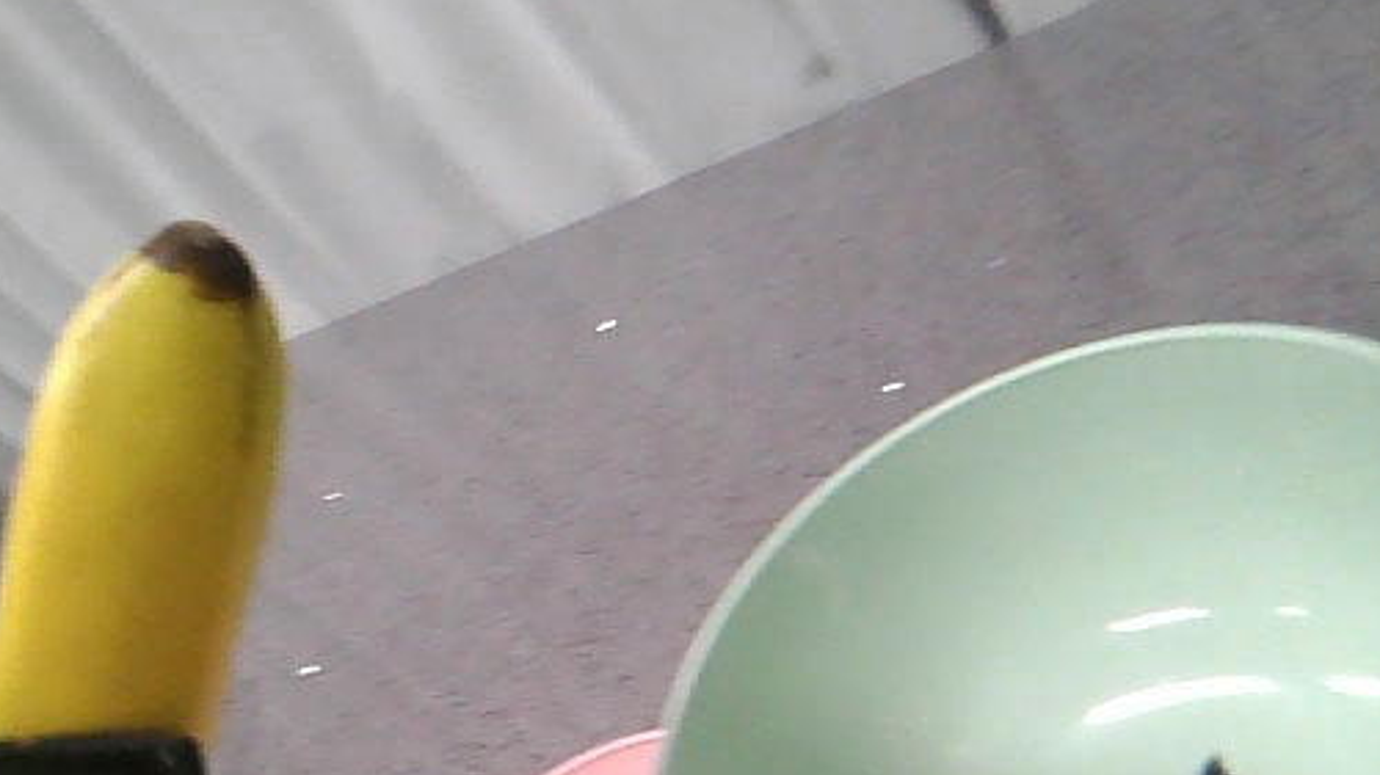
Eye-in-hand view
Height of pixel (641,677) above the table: 0 mm
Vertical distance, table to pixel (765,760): 72 mm
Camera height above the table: 303 mm
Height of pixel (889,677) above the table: 53 mm
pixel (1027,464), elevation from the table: 79 mm
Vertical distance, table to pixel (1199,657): 20 mm
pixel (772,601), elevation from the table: 90 mm
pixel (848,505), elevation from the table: 95 mm
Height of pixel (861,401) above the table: 0 mm
